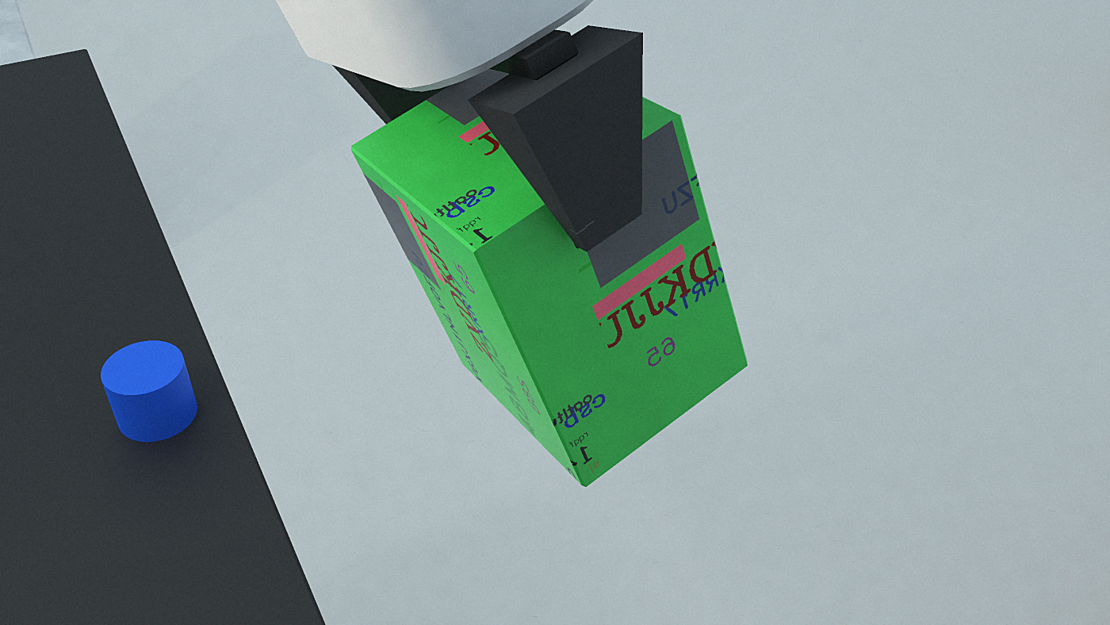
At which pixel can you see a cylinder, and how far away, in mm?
(149, 390), 627 mm

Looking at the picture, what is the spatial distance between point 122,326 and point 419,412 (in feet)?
4.174

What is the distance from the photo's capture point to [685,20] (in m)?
3.284

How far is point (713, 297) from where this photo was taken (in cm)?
31.1

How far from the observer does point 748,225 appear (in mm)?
2459

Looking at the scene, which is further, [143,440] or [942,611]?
[942,611]

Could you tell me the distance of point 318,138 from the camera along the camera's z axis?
272.8 cm

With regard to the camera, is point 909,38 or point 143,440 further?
point 909,38

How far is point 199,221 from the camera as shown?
2444 mm

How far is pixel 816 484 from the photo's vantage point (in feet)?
6.131

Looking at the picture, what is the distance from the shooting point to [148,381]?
0.633 meters

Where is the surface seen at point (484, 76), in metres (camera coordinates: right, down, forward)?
(-0.021, -0.071, 0.321)

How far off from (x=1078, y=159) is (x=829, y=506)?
1.413m

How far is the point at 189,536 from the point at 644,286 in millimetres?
403

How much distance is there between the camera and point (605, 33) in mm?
242

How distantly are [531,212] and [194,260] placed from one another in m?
2.217

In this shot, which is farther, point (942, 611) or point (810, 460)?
point (810, 460)

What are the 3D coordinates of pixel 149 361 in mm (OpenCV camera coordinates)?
(-247, 30, 646)
